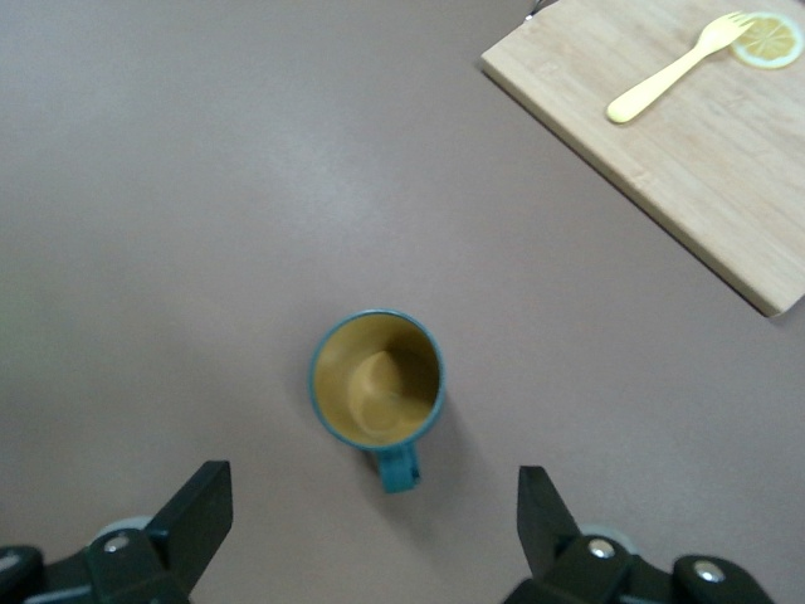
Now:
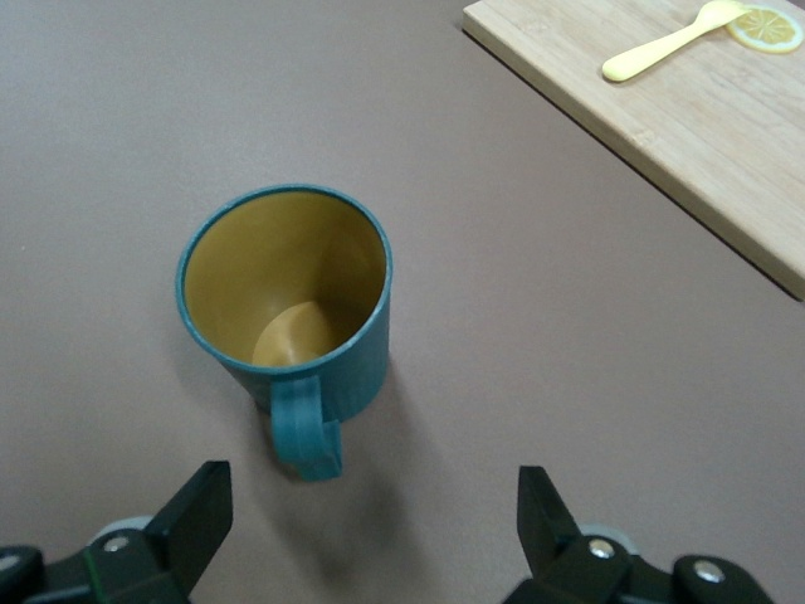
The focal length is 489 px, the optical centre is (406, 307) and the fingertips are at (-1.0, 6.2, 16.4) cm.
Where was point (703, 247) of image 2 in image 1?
[690, 274]
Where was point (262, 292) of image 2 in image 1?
[351, 359]
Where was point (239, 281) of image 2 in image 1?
[339, 363]
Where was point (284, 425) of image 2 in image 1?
[387, 477]
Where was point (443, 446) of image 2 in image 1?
[487, 452]
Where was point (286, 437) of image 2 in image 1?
[388, 483]
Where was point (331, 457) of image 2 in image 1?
[414, 479]
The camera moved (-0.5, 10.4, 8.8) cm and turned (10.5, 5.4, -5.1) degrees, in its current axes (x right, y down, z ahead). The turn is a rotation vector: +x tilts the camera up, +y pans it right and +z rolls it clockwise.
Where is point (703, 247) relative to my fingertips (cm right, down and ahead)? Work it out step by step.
Match in image 1: (690, 274)
Lens distortion: small
Without the rotation = (690, 274) rotated by (-10.5, -5.4, 5.1) degrees = (631, 386)
Disparity in y = 386 - 247 = 139 px
Pixels from centre = 386 - 307 = 79 px
Depth = (focal length · move down - pixels from centre · move ahead) / disparity = (489 · 10.4 - 79 · 8.8) / 139 = (5085.6 - 695.2) / 139 = 4390.4 / 139 = 31.6 cm
Right of the camera ≈ 19.4 cm
Down from the camera ≈ -3.9 cm
From the fingertips = (right, down, depth) - fingertips = (19.4, -3.9, 31.6) - (-1.0, 6.2, 16.4) = (20.4, -10.1, 15.2) cm
Between the fingers? no
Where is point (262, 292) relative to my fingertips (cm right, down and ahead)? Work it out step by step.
Match in image 1: (351, 359)
Lens distortion: small
Without the rotation = (351, 359) rotated by (-10.5, -5.4, 5.1) degrees = (292, 446)
Disparity in y = 446 - 292 = 154 px
Pixels from centre = 446 - 307 = 139 px
Depth = (focal length · move down - pixels from centre · move ahead) / disparity = (489 · 10.4 - 139 · 8.8) / 154 = (5085.6 - 1223.2) / 154 = 3862.4 / 154 = 25.1 cm
Right of the camera = (x - centre x) · depth / focal length = (262 - 406) · 25.1 / 489 = -7.4 cm
Down from the camera = (y - centre y) · depth / focal length = (292 - 307) · 25.1 / 489 = -0.8 cm
From the fingertips = (right, down, depth) - fingertips = (-7.4, -0.8, 25.1) - (-1.0, 6.2, 16.4) = (-6.4, -7.0, 8.7) cm
Between the fingers? no
